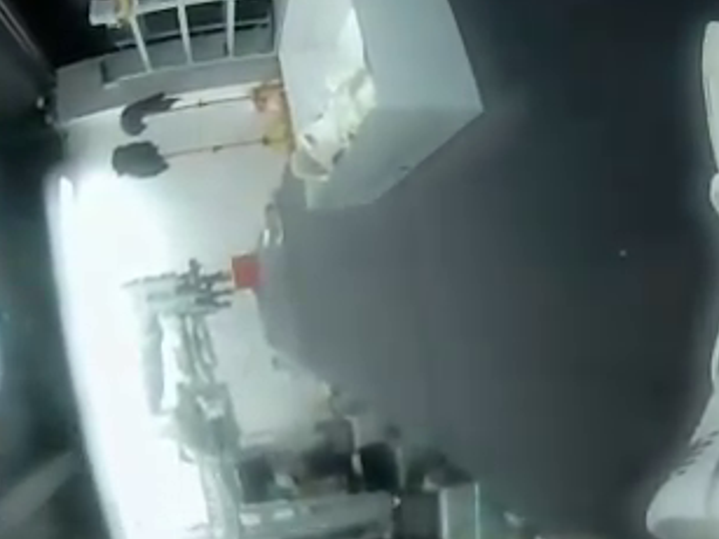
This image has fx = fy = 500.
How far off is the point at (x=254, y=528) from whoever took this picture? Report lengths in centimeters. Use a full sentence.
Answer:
The point at (x=254, y=528) appears at a camera distance of 189.0 cm.
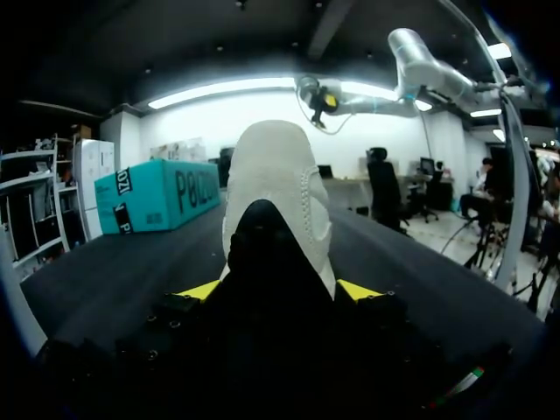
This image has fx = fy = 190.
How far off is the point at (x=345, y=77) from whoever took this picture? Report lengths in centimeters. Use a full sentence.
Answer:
The point at (x=345, y=77) appears at a camera distance of 264.2 cm.
